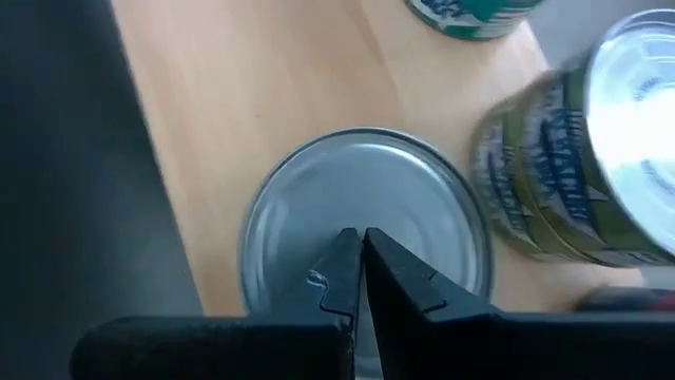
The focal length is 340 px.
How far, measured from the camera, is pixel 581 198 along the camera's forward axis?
105 millimetres

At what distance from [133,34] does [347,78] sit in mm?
91

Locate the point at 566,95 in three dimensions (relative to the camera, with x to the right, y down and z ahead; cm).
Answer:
(7.3, -3.0, 10.7)

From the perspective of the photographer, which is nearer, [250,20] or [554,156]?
[554,156]

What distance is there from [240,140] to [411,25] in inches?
3.91

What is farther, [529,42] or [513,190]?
[529,42]

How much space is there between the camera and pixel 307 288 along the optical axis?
6.8 centimetres

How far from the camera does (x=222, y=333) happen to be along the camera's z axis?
3.5 centimetres

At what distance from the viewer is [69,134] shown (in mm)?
137

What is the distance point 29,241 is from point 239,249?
8.0cm

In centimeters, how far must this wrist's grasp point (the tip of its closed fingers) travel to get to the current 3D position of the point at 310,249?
2.8

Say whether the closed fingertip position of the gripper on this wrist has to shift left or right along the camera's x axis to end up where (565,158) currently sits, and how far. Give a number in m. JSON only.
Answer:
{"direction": "right", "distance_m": 0.061}

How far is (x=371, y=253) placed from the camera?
91 mm

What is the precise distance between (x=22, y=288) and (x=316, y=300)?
5.07 inches

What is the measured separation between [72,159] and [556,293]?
0.703 feet

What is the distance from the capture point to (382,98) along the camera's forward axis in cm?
15.6

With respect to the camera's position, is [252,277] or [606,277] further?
[606,277]

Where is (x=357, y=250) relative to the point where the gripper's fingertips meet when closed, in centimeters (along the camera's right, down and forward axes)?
(-0.5, -0.3, -2.1)

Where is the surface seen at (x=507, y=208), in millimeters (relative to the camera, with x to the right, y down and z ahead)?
(69, 7, 137)

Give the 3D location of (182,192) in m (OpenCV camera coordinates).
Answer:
(-0.060, 0.001, 0.134)

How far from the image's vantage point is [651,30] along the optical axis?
110mm

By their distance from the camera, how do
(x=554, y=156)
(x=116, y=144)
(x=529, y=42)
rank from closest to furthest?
(x=554, y=156), (x=116, y=144), (x=529, y=42)

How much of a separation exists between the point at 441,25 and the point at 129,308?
0.181 metres

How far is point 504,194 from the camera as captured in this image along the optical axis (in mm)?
135

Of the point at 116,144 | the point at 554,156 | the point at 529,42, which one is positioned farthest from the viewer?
the point at 529,42

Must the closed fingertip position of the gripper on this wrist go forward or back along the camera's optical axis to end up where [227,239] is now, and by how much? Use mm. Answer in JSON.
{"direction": "forward", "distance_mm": 24}

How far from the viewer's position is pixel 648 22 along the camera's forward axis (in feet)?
0.361
